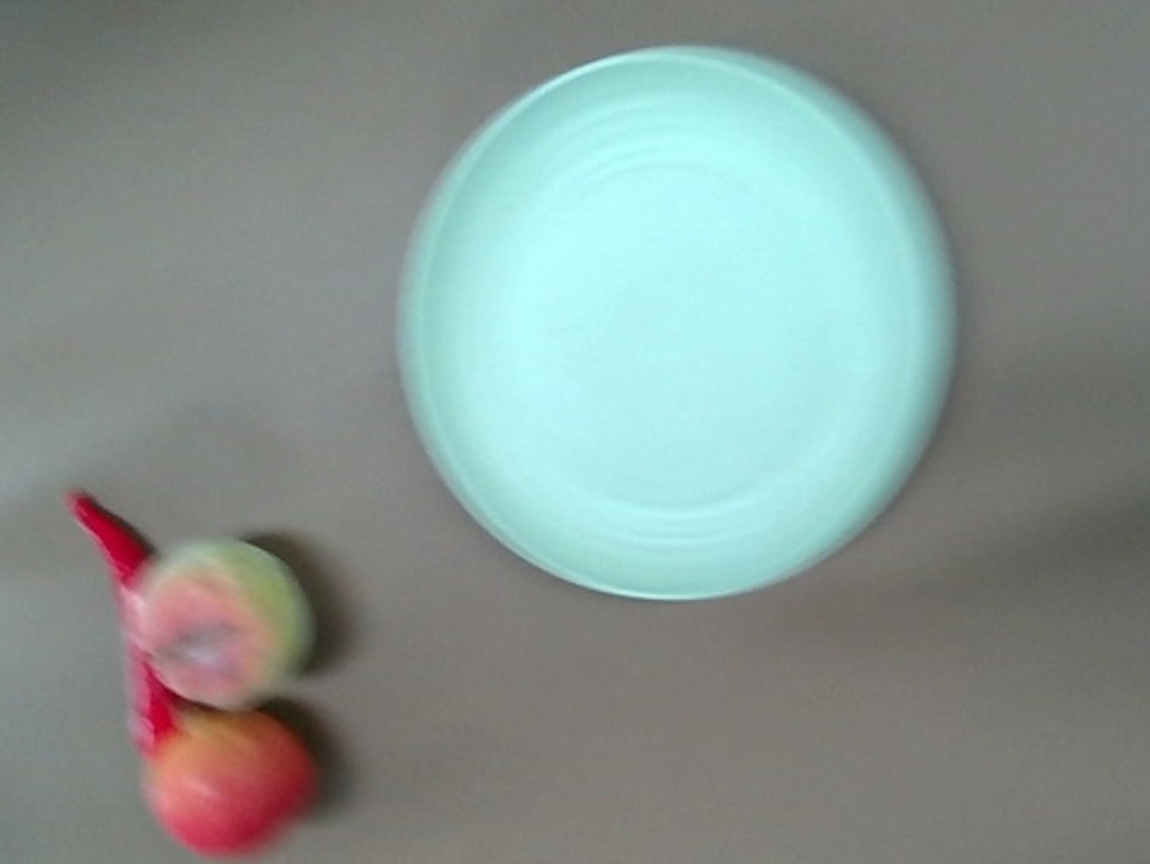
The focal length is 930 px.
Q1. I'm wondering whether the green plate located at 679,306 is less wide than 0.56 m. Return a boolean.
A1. True

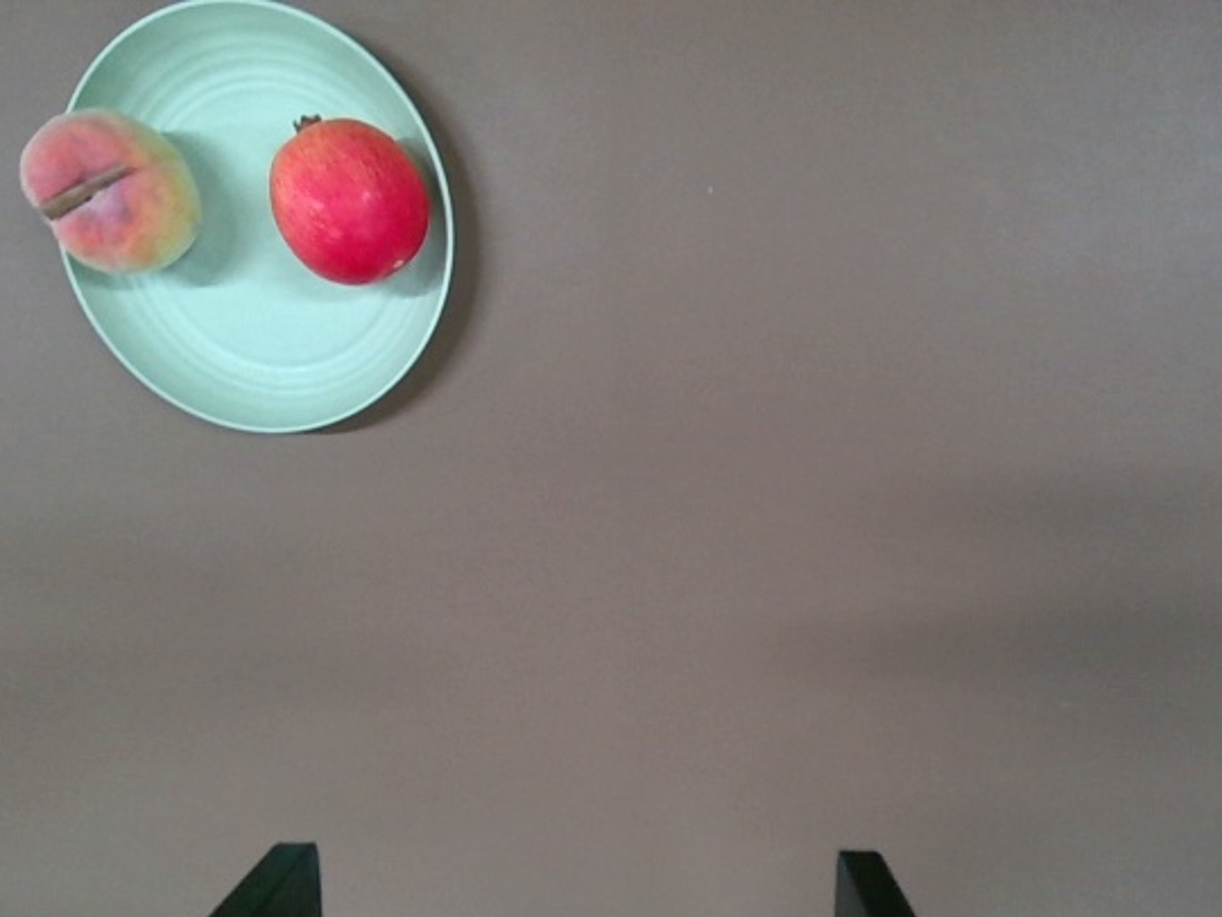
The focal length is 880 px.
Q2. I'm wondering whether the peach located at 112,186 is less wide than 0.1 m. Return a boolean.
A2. True

